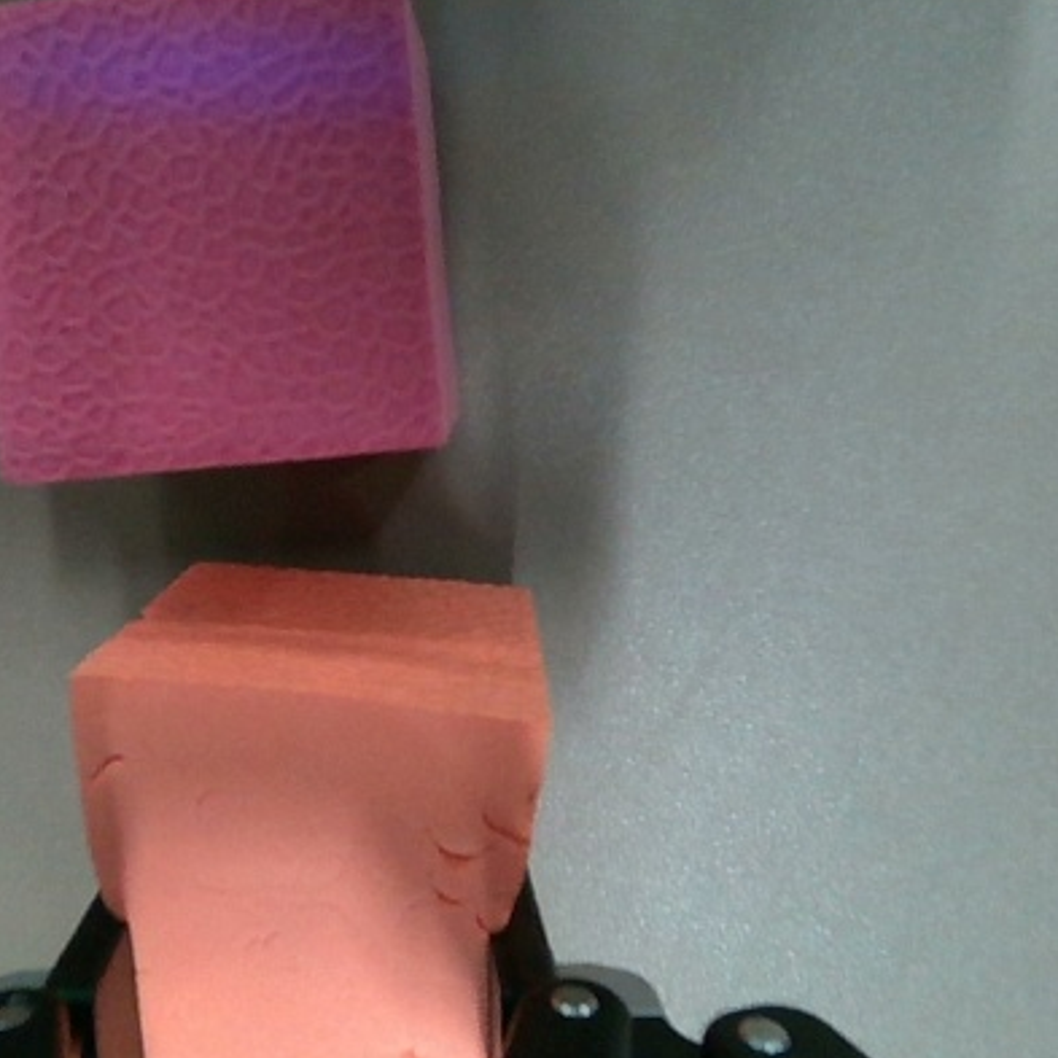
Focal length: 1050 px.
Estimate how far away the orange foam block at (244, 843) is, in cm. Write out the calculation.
Actual size ~ 5.3 cm
Edges: (90, 831), (522, 867)
Size in the image = sqrt((522 - 90)**2 + (867 - 831)**2) = 433 px
Depth = focal length * actual size / size in the image = 1050 * 5.3 / 433 = 12.9 cm
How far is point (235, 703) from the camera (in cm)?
12.2
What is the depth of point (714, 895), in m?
0.20
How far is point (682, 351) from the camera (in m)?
0.18
